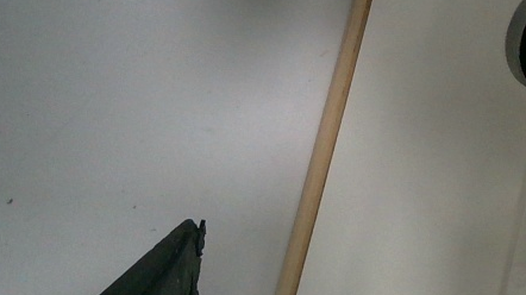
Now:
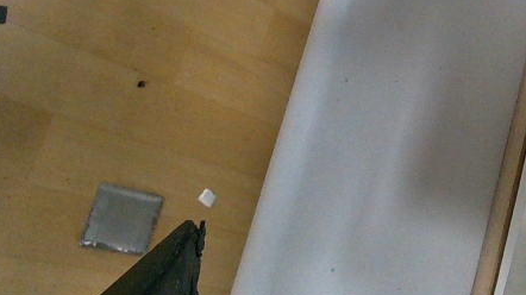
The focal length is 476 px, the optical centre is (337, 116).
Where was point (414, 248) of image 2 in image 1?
[204, 162]
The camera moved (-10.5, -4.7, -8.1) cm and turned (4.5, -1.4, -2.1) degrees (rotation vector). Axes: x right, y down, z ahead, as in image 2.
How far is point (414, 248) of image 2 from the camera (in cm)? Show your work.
Match in image 1: (204, 162)
Lens distortion: small
With the camera's turn undone = (204, 162) rotated by (-4.5, 1.4, 2.1) degrees = (213, 195)
Parallax in x = 213 - 414 = -201 px
Pixels from centre = 213 - 337 = -124 px
Depth = (focal length * move right - pixels from centre * move ahead) / parallax = (476 * (-10.5) - (-124) * (-8.1)) / (-201) = (-4998 - 1004.4) / (-201) = -6002.4 / (-201) = 29.9 cm
